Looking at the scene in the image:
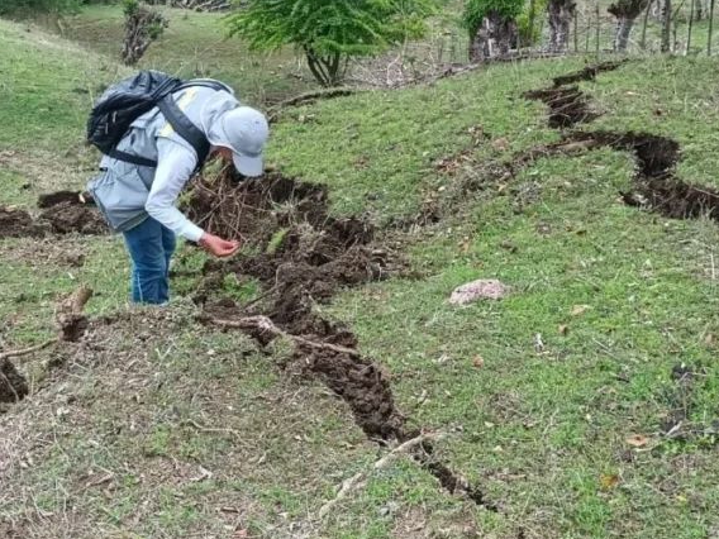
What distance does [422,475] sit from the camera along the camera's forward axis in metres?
3.21

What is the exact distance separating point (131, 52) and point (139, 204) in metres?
11.4

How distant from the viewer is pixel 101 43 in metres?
17.3

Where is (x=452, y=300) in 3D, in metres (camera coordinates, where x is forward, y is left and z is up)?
(4.44, -0.47, -0.16)

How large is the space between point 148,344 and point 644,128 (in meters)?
3.87

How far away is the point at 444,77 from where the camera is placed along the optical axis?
8892 mm

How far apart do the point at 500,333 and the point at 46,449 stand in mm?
2054

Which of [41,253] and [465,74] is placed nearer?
[41,253]

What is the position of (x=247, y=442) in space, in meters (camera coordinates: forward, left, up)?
(3.38, 0.44, -0.68)

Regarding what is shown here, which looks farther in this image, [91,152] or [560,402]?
[91,152]

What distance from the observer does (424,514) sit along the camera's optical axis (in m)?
3.03

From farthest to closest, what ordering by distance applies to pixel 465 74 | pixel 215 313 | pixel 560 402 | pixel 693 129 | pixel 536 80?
pixel 465 74 > pixel 536 80 > pixel 693 129 > pixel 215 313 > pixel 560 402

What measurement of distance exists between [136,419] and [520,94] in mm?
4826

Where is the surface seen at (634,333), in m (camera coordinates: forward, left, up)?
(3.87, -1.22, -0.28)

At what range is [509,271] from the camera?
465 centimetres

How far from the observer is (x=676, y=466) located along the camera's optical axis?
125 inches

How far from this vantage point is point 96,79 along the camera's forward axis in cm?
1126

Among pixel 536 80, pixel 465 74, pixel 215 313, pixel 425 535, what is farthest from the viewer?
pixel 465 74

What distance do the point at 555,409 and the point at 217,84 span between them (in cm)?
202

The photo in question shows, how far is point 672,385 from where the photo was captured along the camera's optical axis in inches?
138

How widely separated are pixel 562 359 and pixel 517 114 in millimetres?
3318

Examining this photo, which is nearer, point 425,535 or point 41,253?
point 425,535

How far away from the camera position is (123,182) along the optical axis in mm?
4024
